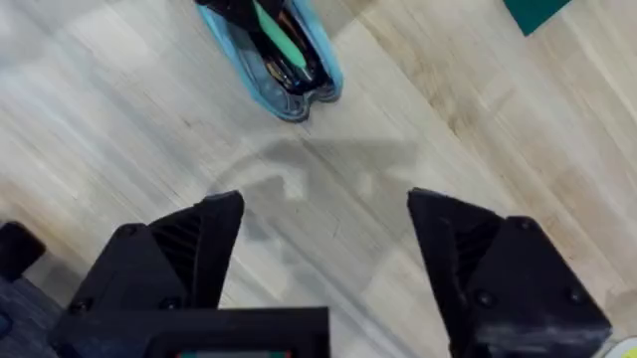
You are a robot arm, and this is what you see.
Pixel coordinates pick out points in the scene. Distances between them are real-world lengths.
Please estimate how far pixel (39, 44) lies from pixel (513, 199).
around 54.2 centimeters
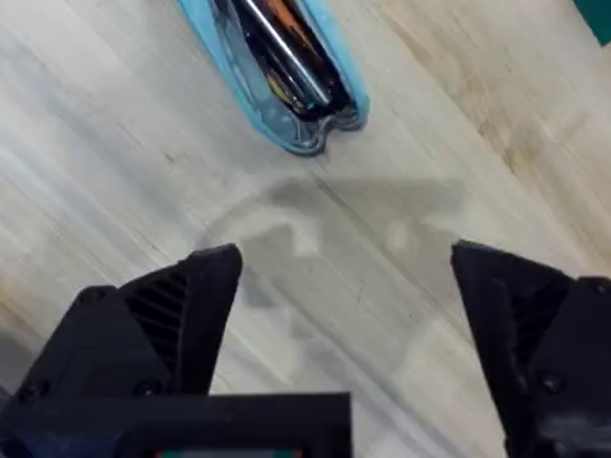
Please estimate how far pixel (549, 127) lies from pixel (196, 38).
around 31.5 centimeters
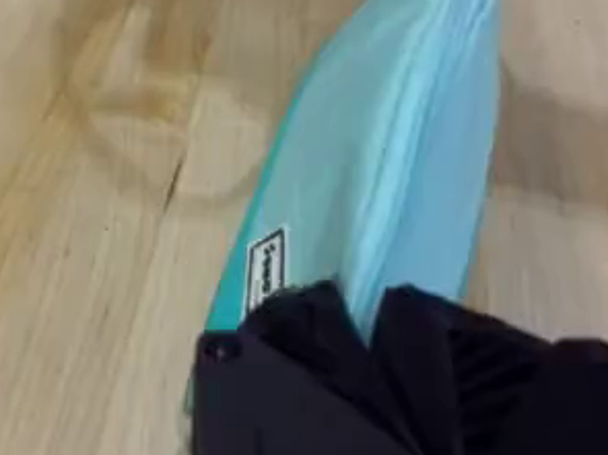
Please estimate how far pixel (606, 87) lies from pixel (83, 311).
around 29.4 centimeters
